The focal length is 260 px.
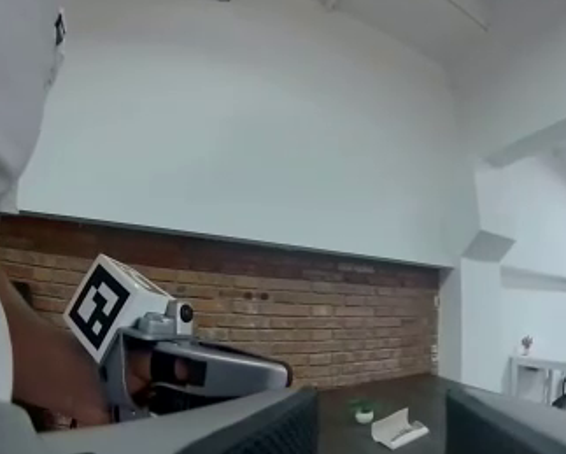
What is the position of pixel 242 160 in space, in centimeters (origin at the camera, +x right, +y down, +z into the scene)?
(-17.9, -28.6, 119.4)

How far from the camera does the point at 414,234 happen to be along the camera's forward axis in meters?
1.284

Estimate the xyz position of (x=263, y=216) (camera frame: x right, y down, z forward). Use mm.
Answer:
(-81, -44, 1154)

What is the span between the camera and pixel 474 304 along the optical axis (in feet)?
3.919

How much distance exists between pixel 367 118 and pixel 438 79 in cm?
90.3

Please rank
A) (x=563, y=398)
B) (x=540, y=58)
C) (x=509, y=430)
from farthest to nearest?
(x=563, y=398), (x=540, y=58), (x=509, y=430)

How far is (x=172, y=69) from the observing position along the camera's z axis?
4.050ft

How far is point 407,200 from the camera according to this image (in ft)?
4.340

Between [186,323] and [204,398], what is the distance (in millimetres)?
79

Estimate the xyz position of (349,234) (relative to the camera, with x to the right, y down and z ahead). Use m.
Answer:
(0.304, 0.030, 1.209)

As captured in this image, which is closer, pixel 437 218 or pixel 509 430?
pixel 509 430

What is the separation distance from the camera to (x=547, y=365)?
1082mm

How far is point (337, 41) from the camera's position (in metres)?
1.508

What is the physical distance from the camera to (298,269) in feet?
4.134

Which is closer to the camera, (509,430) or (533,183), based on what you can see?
(509,430)

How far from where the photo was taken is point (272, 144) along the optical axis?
123.9 cm

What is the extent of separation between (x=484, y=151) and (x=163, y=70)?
1790 mm

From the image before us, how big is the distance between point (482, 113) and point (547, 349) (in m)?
2.091

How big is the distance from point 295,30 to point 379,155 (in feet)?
3.006

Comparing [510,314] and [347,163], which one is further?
[510,314]

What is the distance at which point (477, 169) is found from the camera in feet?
4.119

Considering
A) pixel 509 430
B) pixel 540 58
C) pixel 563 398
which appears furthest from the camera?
pixel 563 398

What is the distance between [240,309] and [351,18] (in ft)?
6.430
